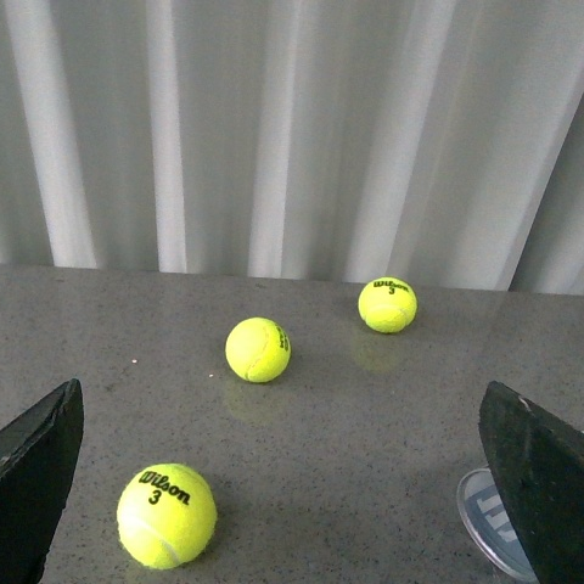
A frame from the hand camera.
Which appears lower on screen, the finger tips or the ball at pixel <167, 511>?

the ball at pixel <167, 511>

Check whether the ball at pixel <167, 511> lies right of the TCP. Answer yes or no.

no

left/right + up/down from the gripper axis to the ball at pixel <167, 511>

left: 0.051 m, down: 0.203 m

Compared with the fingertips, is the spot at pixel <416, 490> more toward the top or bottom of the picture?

bottom

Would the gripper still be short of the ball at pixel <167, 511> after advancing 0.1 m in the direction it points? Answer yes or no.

yes

